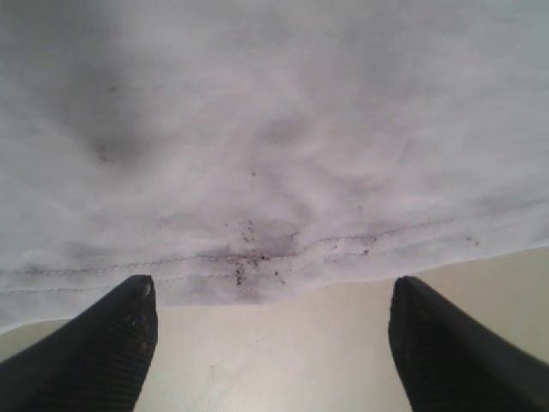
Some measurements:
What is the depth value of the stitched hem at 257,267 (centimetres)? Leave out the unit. 17.9
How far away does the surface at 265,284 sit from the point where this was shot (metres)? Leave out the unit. 0.183
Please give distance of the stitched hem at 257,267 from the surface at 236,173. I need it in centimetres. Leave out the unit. 4.5
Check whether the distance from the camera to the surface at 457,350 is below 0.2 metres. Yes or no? yes
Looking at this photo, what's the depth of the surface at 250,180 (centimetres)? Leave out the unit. 16.0
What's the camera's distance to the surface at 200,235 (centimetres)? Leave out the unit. 17.1
